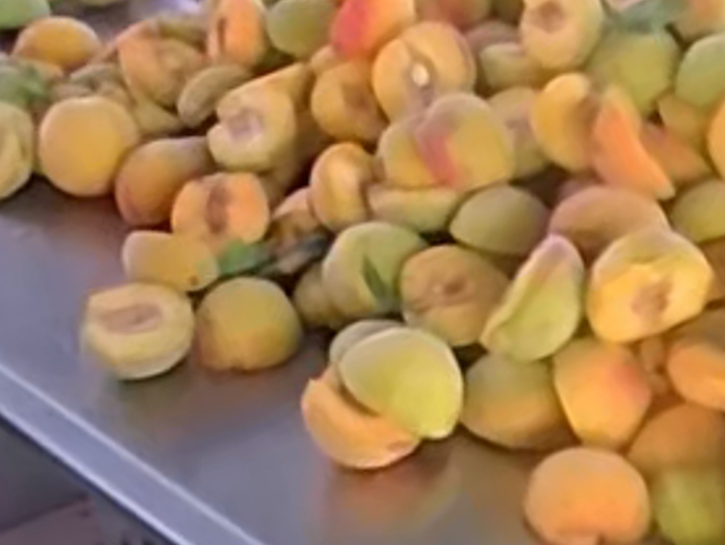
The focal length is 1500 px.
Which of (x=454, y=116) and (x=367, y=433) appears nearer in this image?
(x=367, y=433)

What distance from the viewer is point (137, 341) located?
793 millimetres

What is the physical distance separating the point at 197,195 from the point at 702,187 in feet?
0.941

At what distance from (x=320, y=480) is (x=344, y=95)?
0.934ft

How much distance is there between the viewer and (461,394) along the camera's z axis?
739 mm

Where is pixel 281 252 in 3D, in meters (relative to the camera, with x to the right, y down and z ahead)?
(-0.045, -0.011, 0.835)

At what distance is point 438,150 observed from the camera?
83.5cm

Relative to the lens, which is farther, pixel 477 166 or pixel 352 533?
pixel 477 166

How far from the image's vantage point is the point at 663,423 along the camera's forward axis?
726mm

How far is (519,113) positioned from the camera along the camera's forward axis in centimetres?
88.4

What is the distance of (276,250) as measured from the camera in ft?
2.766

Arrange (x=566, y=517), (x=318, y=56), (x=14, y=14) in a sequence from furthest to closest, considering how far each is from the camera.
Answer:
(x=14, y=14), (x=318, y=56), (x=566, y=517)

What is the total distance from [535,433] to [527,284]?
0.075 m

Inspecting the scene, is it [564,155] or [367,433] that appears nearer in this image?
[367,433]

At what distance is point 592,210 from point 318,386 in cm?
16.6

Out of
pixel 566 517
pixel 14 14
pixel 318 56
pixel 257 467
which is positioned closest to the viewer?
pixel 566 517

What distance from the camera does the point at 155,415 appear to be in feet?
2.681

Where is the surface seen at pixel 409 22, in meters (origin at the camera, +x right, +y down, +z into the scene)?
(0.029, -0.153, 0.915)

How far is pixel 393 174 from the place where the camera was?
0.855 m

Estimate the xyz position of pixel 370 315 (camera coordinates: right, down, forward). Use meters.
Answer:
(0.004, 0.023, 0.803)

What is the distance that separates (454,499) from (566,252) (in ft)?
0.430

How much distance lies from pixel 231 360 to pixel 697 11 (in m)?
0.322

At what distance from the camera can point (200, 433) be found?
0.808 metres
